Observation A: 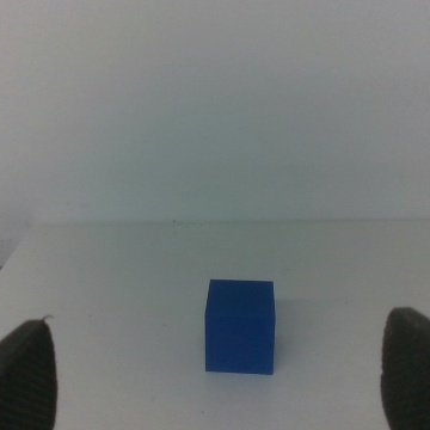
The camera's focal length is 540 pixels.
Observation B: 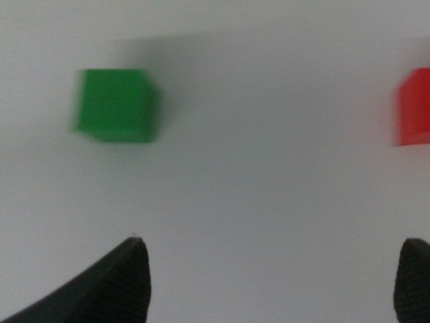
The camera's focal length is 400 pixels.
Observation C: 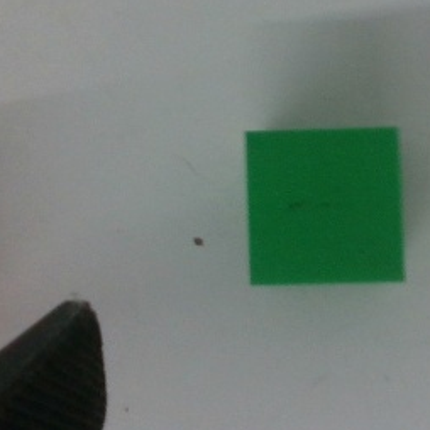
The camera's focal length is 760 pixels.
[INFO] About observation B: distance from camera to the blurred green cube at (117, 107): 31.9 cm
